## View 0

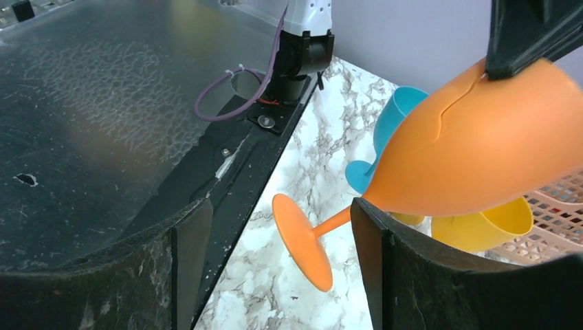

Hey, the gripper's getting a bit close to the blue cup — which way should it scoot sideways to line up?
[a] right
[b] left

a

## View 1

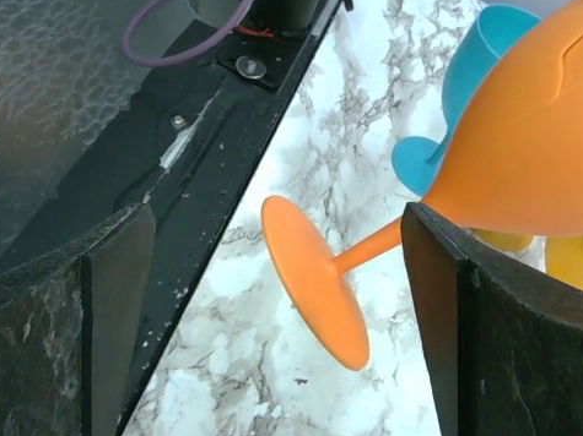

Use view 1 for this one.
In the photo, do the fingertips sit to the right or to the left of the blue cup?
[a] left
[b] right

a

